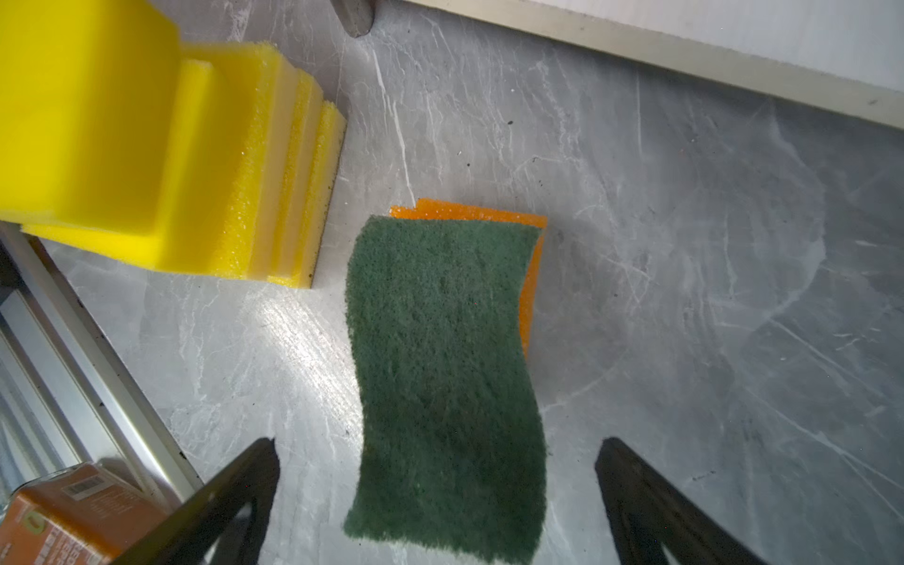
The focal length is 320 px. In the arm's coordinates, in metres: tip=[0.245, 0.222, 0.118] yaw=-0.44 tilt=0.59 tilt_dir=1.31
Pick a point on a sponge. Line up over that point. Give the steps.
Sponge: at (89, 60)
Spot straight below the gripper: (465, 385)
Error right in the picture ≈ -0.121 m
Error up in the picture ≈ 0.119 m
Picture right, in the arm's axes = (cos(yaw), sin(yaw)) = (cos(-0.44), sin(-0.44)) = (0.905, -0.426)
Picture up, in the arm's axes = (-sin(yaw), cos(yaw)) = (0.426, 0.905)
Move = error right * picture right + error up * picture up = -0.121 * (0.905, -0.426) + 0.119 * (0.426, 0.905) = (-0.059, 0.159) m
Target = tip + move = (0.245, 0.222) + (-0.059, 0.159) = (0.186, 0.381) m
Distance to move = sqrt((-0.059)^2 + 0.159^2) = 0.170 m
Lined up to begin with (within 0.02 m)? 0.170 >= 0.02, so no
